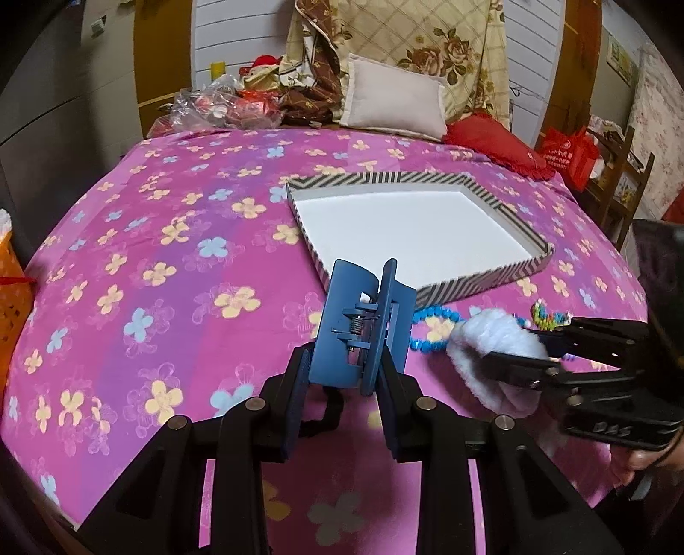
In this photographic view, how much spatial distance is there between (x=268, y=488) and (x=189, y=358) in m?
0.122

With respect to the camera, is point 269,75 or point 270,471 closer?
point 270,471

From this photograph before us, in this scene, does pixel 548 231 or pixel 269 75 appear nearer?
pixel 548 231

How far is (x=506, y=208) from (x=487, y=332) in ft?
1.022

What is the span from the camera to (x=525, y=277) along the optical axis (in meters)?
0.296

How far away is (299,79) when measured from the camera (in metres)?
0.728

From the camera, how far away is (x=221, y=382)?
0.179m

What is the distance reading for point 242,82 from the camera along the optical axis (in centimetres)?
70.5

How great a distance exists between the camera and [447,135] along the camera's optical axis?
77.9 centimetres

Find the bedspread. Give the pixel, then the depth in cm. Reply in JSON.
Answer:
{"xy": [171, 239], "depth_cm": 28.5}

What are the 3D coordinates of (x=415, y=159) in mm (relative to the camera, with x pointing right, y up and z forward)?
(151, 265, 484)

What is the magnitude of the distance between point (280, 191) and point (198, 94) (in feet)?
2.292

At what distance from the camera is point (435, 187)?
16.36 inches

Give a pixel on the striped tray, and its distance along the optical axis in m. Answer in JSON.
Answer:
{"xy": [483, 284], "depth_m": 0.250}

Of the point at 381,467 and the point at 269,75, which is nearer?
the point at 381,467

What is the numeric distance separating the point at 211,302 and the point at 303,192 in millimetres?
199

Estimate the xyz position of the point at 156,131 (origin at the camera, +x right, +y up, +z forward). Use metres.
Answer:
(-0.647, 0.542, 0.621)

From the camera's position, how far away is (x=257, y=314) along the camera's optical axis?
22.6 cm

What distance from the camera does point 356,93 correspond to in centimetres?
77.0
